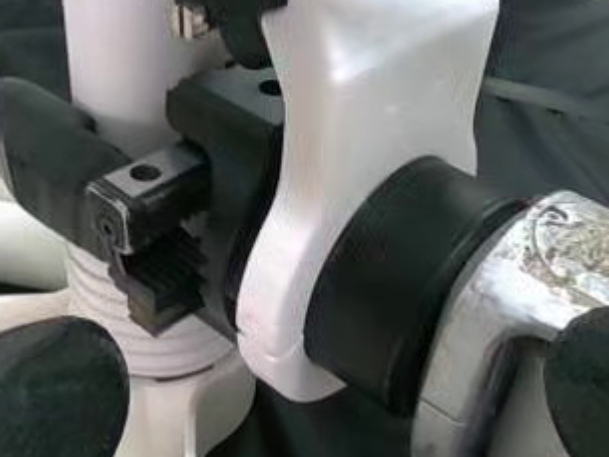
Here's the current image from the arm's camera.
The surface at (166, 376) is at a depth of 211mm.
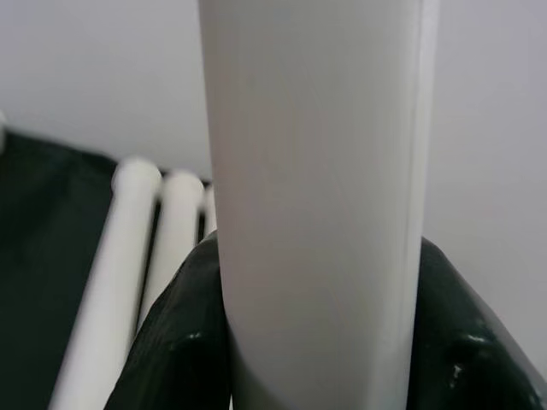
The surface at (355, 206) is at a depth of 54mm.
